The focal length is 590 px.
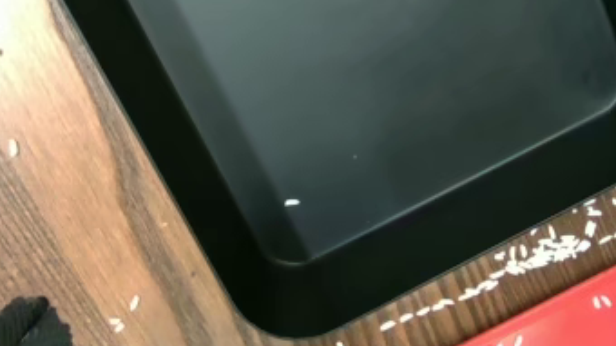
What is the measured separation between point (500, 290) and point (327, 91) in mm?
116

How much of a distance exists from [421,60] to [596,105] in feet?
0.25

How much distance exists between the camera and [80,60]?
0.22 meters

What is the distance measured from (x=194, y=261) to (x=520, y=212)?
0.13 meters

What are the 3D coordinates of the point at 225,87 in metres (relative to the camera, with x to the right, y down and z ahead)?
(-0.031, -0.032, 0.222)

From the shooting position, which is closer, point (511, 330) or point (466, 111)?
point (466, 111)

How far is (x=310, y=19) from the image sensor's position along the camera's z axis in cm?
21.7

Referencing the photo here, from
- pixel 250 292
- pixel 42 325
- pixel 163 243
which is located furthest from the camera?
pixel 163 243

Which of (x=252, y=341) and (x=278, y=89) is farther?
(x=252, y=341)

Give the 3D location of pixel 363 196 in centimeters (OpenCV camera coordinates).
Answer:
(2.2, 0.9, 23.6)

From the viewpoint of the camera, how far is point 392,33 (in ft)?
0.72

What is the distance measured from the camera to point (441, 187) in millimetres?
238

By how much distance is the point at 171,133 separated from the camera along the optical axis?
0.21m

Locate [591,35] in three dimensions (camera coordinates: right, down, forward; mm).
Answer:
(114, -55, 225)

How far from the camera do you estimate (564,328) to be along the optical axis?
0.26m

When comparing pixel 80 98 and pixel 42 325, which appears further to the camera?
pixel 80 98

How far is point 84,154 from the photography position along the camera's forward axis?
228 mm

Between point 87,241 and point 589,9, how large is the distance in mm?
218

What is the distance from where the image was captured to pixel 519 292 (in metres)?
0.26

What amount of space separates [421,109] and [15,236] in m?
0.16

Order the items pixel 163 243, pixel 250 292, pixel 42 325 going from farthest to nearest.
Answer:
pixel 163 243, pixel 250 292, pixel 42 325

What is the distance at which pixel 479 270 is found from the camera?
9.91 inches
